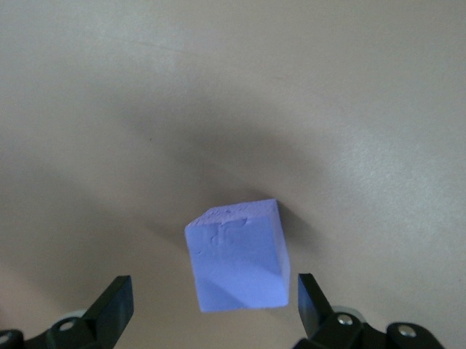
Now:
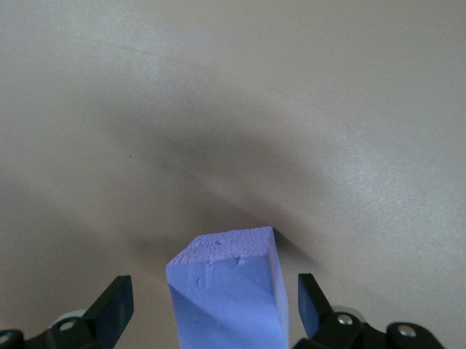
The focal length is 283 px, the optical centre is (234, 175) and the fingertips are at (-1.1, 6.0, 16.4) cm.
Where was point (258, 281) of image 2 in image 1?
[262, 238]
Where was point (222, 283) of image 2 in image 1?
[232, 241]
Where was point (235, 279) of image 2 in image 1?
[243, 237]
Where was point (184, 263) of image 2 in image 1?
[200, 225]
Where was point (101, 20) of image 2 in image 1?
[124, 19]
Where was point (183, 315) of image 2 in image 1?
[200, 269]
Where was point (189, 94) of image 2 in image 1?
[202, 84]
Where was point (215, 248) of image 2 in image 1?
[226, 214]
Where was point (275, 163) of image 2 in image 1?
[278, 143]
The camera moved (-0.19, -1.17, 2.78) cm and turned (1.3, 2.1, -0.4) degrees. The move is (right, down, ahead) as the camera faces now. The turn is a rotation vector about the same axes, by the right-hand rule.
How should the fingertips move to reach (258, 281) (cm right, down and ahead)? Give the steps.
Same point in image 1: (262, 238)
Lens distortion: small
Corrected for the turn = (262, 238) rotated by (-1.3, -2.1, 0.4) degrees = (251, 245)
Parallax in y = 245 - 281 = -36 px
Pixels from centre = 245 - 175 = 70 px
Depth = (focal length * move down - pixels from centre * move ahead) / parallax = (283 * (-1.17) - 70 * 2.78) / (-36) = (-331.11 - 194.6) / (-36) = -525.71 / (-36) = 14.6 cm
Right of the camera = (x - centre x) * depth / focal length = (258 - 234) * 14.6 / 283 = 1.2 cm
Down from the camera = (y - centre y) * depth / focal length = (281 - 175) * 14.6 / 283 = 5.5 cm
From the fingertips = (right, down, depth) - fingertips = (1.2, 5.5, 14.6) - (-1.1, 6.0, 16.4) = (2.3, -0.5, -1.8) cm
If I closed now, would that point be between the fingertips? maybe
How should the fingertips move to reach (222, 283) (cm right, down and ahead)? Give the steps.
Same point in image 1: (232, 241)
Lens distortion: small
Corrected for the turn = (232, 241) rotated by (-1.3, -2.1, 0.4) degrees = (221, 248)
Parallax in y = 248 - 283 = -35 px
Pixels from centre = 248 - 175 = 73 px
Depth = (focal length * move down - pixels from centre * move ahead) / parallax = (283 * (-1.17) - 73 * 2.78) / (-35) = (-331.11 - 202.94) / (-35) = -534.05 / (-35) = 15.3 cm
Right of the camera = (x - centre x) * depth / focal length = (222 - 234) * 15.3 / 283 = -0.6 cm
Down from the camera = (y - centre y) * depth / focal length = (283 - 175) * 15.3 / 283 = 5.8 cm
From the fingertips = (right, down, depth) - fingertips = (-0.6, 5.8, 15.3) - (-1.1, 6.0, 16.4) = (0.5, -0.2, -1.1) cm
If I closed now, would that point be between the fingertips? yes
